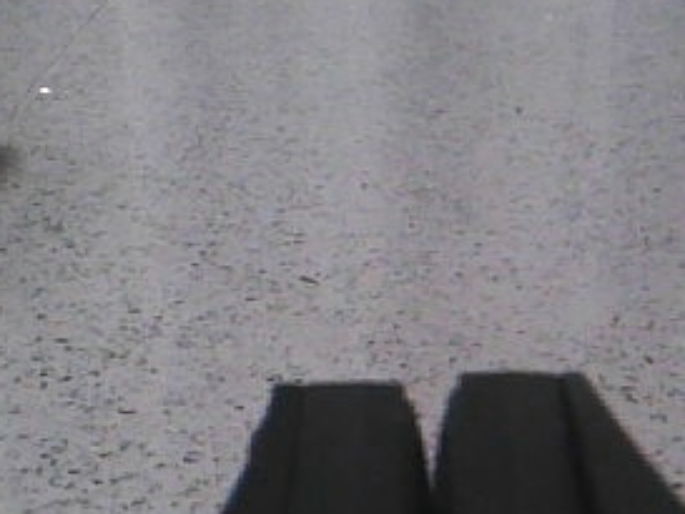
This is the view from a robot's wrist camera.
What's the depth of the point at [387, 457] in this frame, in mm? 94 millimeters
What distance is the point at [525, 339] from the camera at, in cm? 33.5 centimeters
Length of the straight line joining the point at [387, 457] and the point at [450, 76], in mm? 454 millimeters
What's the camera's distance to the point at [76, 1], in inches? 24.9 inches
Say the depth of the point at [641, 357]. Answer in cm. 32.8 centimeters
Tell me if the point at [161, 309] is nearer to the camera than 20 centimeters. No
